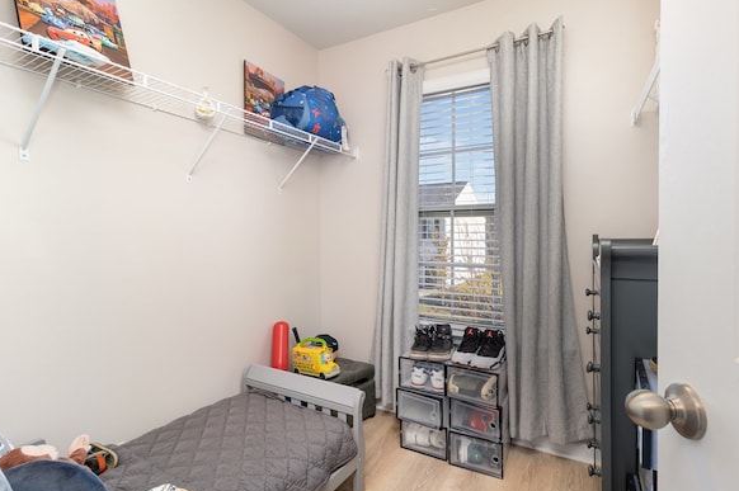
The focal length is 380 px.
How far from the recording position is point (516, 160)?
2201 mm

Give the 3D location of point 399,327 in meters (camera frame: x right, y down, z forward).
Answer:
(0.20, 0.55, 2.55)

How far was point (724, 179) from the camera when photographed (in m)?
0.42

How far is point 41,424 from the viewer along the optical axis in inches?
57.0

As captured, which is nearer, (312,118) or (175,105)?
(175,105)

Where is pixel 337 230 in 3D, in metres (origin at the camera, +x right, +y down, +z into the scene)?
(-0.25, -0.12, 2.91)

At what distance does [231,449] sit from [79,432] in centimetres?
62

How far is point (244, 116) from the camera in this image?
7.52ft

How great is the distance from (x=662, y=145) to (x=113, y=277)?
1.94 meters

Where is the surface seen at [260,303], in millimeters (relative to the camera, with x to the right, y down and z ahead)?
(-698, 373, 2427)

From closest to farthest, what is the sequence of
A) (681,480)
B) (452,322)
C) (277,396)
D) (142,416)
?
(681,480) < (142,416) < (277,396) < (452,322)

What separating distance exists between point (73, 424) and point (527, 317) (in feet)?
7.22

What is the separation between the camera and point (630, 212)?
2.02 meters

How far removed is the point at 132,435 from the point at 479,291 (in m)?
2.02

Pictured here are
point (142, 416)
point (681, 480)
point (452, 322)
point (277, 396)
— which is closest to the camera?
point (681, 480)

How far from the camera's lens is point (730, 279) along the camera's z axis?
16.0 inches

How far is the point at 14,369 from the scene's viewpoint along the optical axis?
54.2 inches

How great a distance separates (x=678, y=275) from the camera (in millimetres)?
509

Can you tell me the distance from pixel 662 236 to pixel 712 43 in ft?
0.84

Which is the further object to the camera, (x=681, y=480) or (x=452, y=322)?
(x=452, y=322)

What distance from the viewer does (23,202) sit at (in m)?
1.40

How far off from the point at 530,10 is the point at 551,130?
2.45 ft

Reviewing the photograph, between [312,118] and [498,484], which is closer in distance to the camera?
[498,484]
